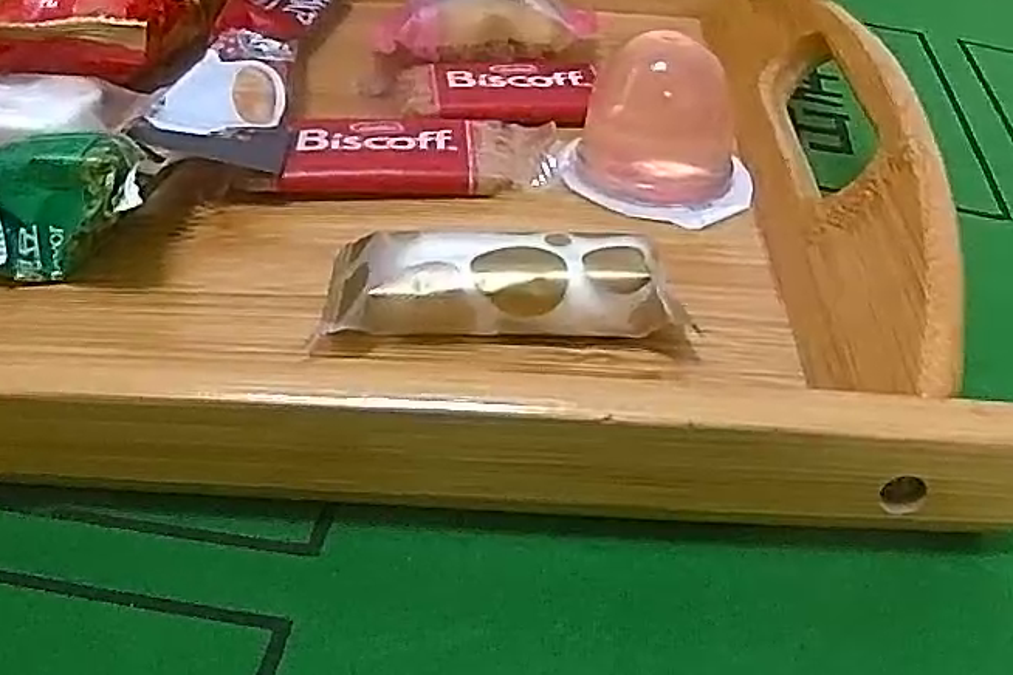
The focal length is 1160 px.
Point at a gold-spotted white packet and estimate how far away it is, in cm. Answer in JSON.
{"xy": [409, 279], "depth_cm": 21.2}
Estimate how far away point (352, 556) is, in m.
0.193
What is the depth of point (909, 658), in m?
0.177
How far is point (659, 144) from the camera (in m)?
0.257
